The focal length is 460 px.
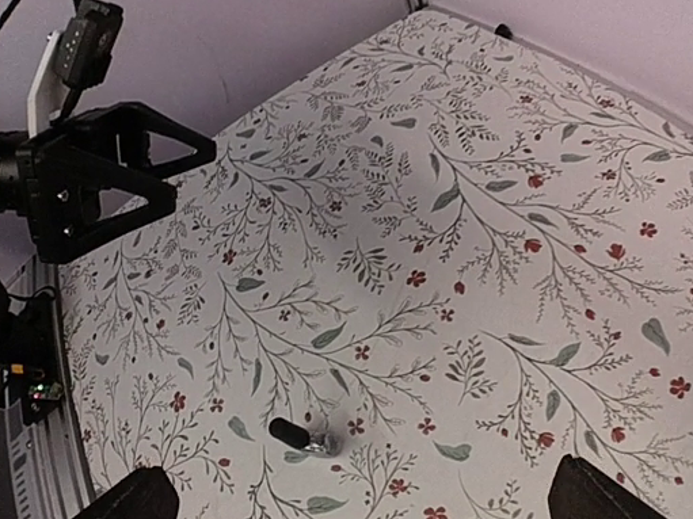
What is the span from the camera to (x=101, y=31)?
0.224 meters

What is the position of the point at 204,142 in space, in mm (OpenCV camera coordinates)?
(-102, -83, 313)

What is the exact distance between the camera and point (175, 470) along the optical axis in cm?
36.3

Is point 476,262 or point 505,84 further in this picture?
point 505,84

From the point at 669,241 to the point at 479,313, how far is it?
0.182 m

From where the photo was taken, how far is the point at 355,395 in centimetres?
35.4

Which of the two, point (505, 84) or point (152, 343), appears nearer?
point (152, 343)

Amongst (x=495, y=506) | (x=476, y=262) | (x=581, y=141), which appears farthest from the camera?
(x=581, y=141)

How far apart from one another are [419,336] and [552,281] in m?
0.118

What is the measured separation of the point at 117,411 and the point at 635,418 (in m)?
0.467

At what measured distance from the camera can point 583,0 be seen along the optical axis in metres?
0.427

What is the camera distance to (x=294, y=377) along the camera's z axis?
381mm

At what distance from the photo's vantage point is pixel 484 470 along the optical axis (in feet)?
0.949

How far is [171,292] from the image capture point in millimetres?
487

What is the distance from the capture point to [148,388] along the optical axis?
1.388 ft

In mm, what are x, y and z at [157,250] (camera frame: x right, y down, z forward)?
(-231, -12, 535)

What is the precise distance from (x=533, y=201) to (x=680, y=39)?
242 mm

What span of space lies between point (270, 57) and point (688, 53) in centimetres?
57.3

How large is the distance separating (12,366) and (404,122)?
549 millimetres

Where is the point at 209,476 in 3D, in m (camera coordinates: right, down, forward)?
(-0.117, 0.184, 0.351)

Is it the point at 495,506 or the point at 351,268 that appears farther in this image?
the point at 351,268

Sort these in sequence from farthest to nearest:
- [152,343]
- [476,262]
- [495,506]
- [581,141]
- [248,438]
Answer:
[152,343], [581,141], [476,262], [248,438], [495,506]

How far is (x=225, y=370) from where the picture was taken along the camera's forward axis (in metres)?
0.406
